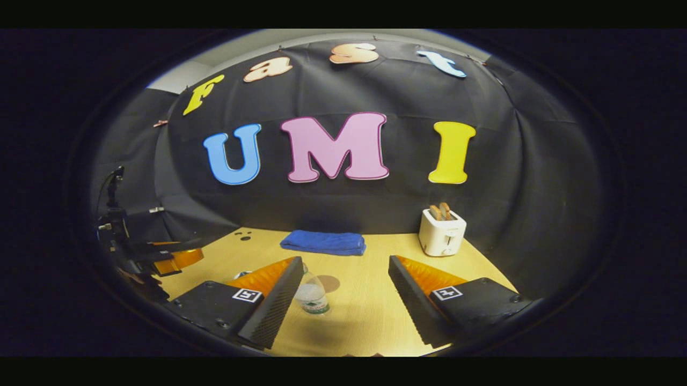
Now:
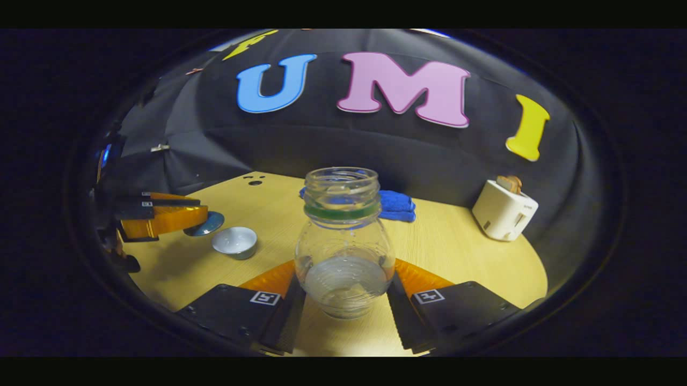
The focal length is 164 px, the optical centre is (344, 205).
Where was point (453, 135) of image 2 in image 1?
[380, 184]
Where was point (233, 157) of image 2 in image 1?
[221, 217]
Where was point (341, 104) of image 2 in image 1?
[290, 176]
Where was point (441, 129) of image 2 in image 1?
[369, 182]
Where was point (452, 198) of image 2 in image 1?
[398, 229]
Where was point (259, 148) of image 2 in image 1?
[240, 211]
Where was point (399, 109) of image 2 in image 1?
[332, 175]
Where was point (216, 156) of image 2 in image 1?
[207, 217]
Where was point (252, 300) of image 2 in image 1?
on the gripper
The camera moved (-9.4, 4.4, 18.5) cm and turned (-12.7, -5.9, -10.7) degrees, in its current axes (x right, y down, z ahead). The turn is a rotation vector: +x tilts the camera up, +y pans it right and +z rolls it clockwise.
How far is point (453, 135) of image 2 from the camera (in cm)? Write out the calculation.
Match in image 1: (380, 184)
Lens distortion: too large to triangulate
Depth by eye ≈ 33.7 cm
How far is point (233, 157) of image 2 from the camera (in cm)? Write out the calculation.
Match in image 1: (221, 217)
Lens distortion: too large to triangulate
Depth by eye ≈ 57.6 cm
